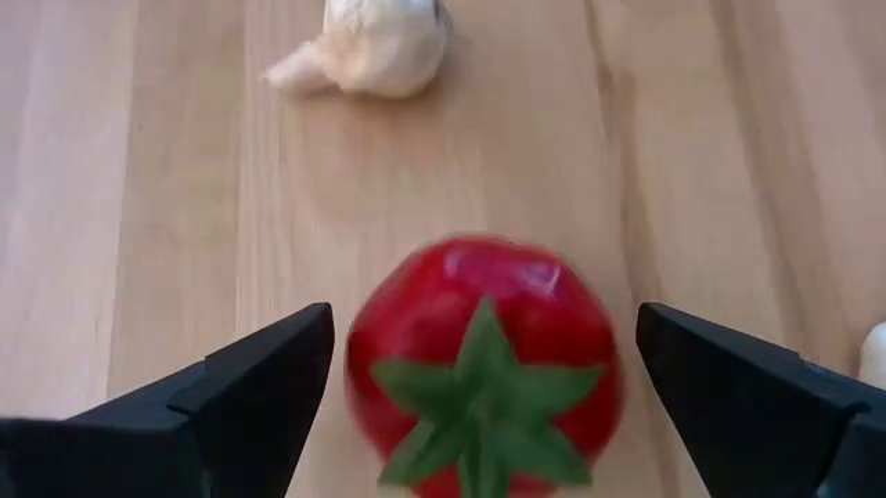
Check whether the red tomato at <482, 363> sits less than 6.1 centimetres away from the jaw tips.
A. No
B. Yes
B. Yes
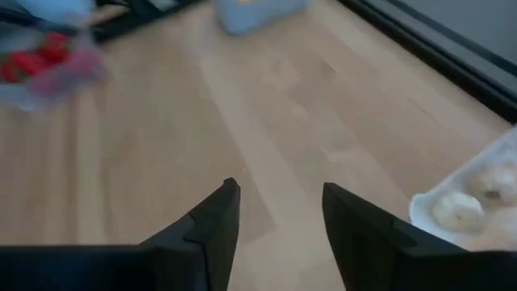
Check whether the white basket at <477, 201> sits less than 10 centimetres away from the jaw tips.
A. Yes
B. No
B. No
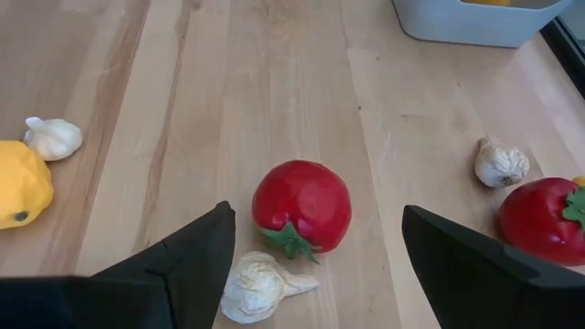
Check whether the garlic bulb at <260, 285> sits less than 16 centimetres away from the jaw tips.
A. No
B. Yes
B. Yes
